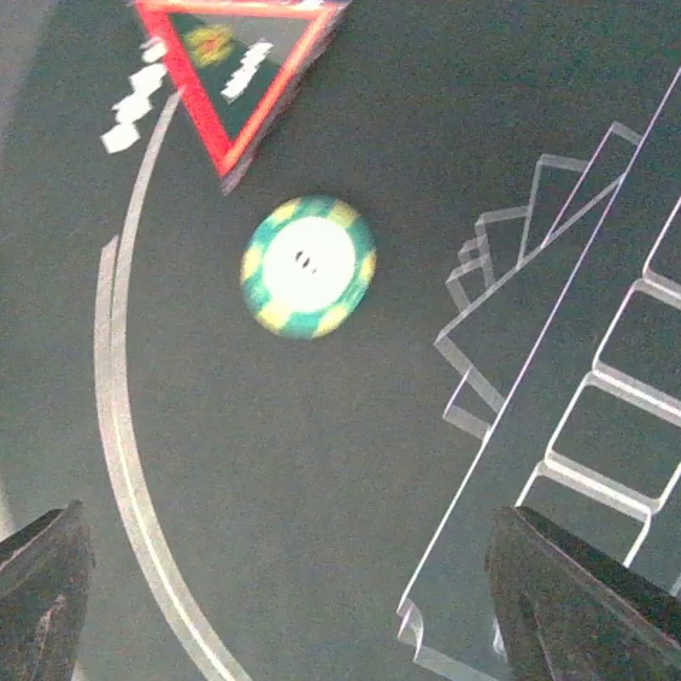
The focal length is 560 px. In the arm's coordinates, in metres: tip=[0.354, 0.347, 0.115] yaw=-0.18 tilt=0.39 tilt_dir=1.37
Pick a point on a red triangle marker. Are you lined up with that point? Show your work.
Red triangle marker: pixel (237, 60)
Where the gripper would land: (286, 420)
Offset right in the picture ≈ -0.014 m
Offset up in the picture ≈ 0.118 m
Picture right, in the arm's axes = (cos(yaw), sin(yaw)) = (cos(-0.18), sin(-0.18)) = (0.984, -0.179)
Picture up, in the arm's axes = (-sin(yaw), cos(yaw)) = (0.179, 0.984)
Move = offset right × picture right + offset up × picture up = -0.014 × (0.984, -0.179) + 0.118 × (0.179, 0.984) = (0.007, 0.119) m
Target = tip + move = (0.354, 0.347) + (0.007, 0.119) = (0.361, 0.466) m
Length of the move = √(0.007² + 0.119²) = 0.119 m
Lined up (within 0.02 m)? 0.119 ≥ 0.02, so no
